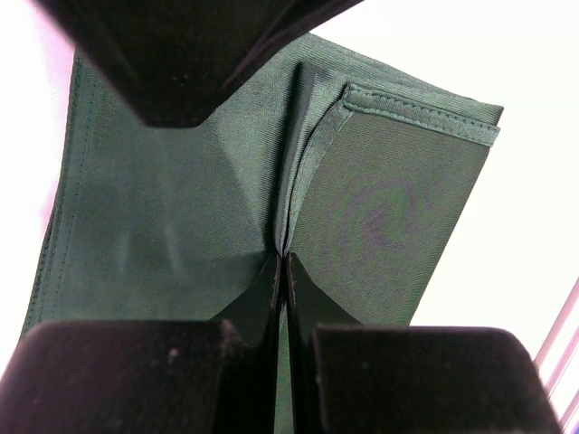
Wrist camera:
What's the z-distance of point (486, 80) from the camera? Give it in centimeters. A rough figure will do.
Point (486, 80) sits about 15 cm away.
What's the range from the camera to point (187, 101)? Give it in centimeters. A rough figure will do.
That's 6 cm.
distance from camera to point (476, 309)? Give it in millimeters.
That's 198 mm.
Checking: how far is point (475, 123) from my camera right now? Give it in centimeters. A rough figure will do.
Maybe 15 cm.
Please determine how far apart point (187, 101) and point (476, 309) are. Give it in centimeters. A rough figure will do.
Just about 20 cm.
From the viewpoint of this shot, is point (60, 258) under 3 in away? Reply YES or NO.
NO
